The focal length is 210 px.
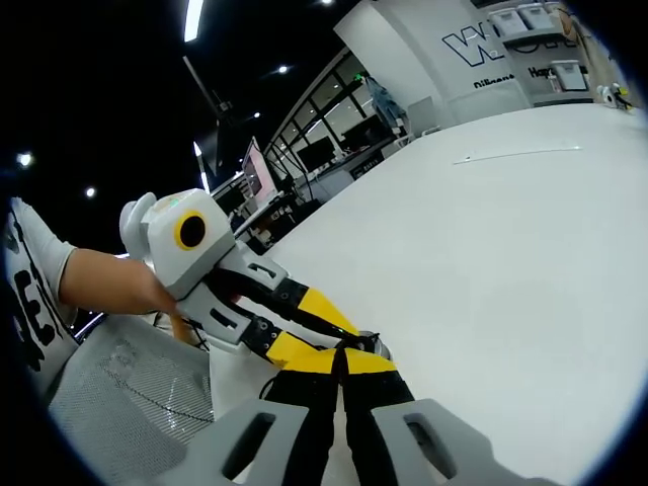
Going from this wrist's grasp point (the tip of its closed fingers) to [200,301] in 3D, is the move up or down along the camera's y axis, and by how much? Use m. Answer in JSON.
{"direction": "up", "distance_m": 0.022}

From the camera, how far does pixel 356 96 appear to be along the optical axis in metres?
2.892

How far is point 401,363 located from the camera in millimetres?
125

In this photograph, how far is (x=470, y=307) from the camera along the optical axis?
12.6 cm

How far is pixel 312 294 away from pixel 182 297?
105mm

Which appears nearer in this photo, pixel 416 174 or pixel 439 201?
pixel 439 201

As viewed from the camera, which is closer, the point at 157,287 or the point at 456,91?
the point at 157,287

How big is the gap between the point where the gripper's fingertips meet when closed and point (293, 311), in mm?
44

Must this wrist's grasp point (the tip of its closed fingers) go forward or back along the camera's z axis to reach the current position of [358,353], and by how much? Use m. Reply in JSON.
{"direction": "back", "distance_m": 0.028}

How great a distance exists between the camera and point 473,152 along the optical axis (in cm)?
36.8

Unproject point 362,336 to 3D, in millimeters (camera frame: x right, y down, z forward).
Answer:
(21, 61, 139)

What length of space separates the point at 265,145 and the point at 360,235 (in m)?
4.966

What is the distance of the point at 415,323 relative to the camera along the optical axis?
14.7 cm

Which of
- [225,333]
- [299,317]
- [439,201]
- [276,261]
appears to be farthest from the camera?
[276,261]

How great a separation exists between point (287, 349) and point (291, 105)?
4.636m

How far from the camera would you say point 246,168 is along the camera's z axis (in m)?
0.885

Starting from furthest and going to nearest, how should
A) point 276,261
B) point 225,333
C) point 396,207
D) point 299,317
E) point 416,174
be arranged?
point 276,261
point 416,174
point 396,207
point 299,317
point 225,333

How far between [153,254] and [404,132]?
250.1 centimetres

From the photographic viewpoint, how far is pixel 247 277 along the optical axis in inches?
6.30

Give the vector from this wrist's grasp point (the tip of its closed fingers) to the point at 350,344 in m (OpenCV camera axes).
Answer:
(0.009, 0.006, 0.015)

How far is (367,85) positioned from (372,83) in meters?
0.077

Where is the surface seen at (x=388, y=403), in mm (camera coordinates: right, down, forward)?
(19, 52, 57)

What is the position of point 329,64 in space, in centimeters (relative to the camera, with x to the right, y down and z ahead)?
(-5.4, -309.0, 260.5)

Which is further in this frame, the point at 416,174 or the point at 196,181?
the point at 196,181

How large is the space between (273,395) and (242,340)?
0.076 meters

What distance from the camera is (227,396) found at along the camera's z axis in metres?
0.180

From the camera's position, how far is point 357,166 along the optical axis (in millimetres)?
2048
